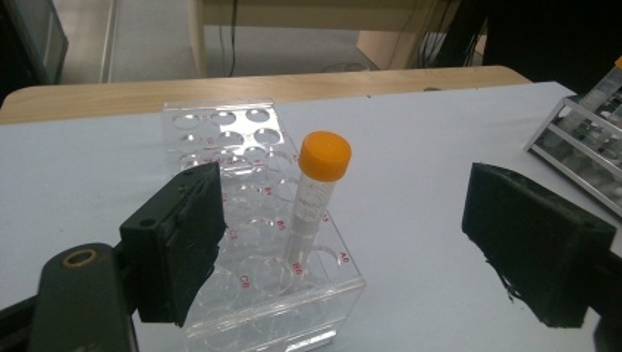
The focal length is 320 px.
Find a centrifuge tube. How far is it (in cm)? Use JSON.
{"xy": [324, 150], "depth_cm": 12.9}
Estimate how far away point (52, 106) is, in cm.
33.6
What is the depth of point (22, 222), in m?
0.216
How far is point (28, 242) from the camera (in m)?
0.206
